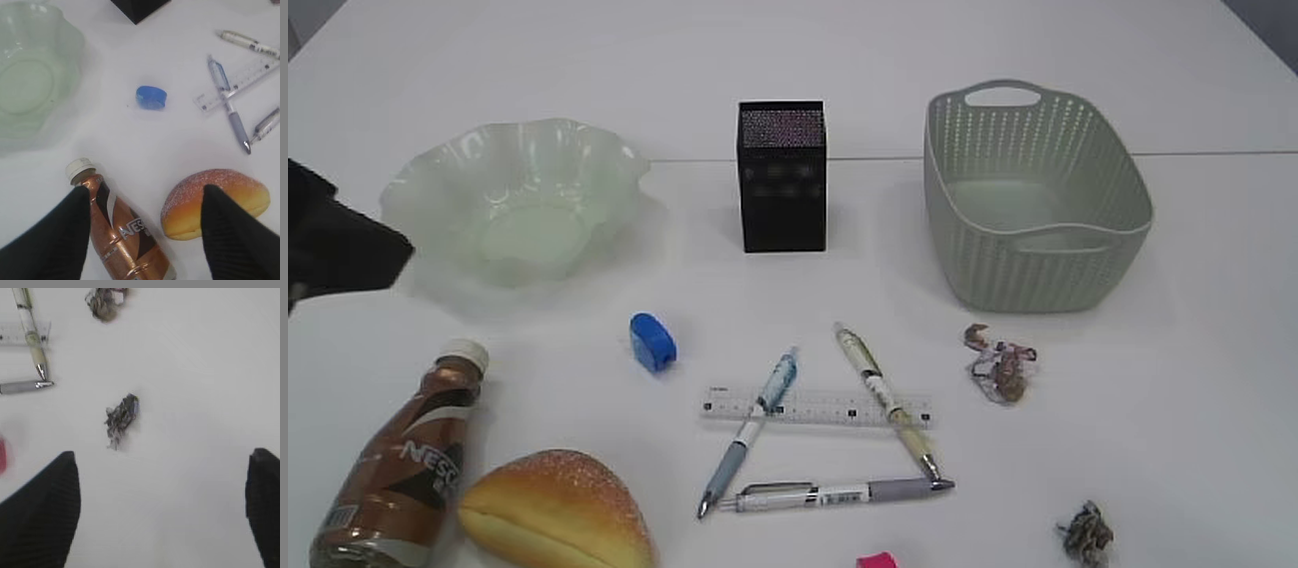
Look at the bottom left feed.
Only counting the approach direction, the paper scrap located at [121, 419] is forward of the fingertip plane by 18 cm.
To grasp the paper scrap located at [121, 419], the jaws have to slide left.
